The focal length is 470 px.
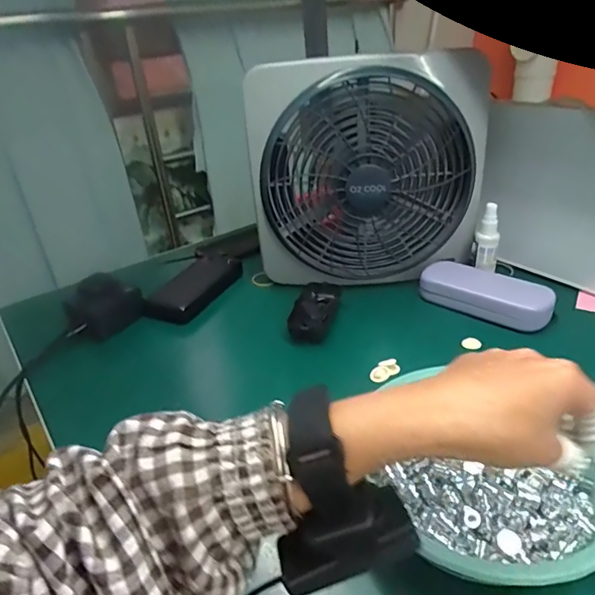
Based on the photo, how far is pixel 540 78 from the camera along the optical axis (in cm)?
221.2

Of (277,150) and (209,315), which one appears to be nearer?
(277,150)

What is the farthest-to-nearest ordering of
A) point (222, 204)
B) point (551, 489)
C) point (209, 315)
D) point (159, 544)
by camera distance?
point (222, 204), point (209, 315), point (551, 489), point (159, 544)

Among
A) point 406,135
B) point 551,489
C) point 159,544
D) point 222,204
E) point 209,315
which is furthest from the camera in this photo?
point 222,204

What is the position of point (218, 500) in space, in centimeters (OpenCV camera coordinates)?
(-3.6, 9.3, 21.8)

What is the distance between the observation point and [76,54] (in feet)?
4.213

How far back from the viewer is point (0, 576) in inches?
7.20

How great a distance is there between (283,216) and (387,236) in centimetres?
15.2

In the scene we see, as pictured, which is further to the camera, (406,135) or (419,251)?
(419,251)

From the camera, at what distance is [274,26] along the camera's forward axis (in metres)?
1.540

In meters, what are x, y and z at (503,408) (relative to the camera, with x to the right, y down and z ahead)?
(0.098, 0.053, 0.227)

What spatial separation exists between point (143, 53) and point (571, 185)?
141.2 centimetres

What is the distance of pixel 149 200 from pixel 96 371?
1248 mm

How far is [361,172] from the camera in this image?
0.591 meters

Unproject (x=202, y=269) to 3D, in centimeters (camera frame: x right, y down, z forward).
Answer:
(-14.9, -4.4, 74.3)

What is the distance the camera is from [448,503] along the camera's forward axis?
32.2cm

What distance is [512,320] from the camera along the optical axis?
584 millimetres

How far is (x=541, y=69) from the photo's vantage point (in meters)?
2.198

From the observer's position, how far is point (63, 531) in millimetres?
210

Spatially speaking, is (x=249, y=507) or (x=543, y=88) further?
(x=543, y=88)

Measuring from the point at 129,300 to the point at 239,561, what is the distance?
45.9cm

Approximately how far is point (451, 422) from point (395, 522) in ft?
0.191

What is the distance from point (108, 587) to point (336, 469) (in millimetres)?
108
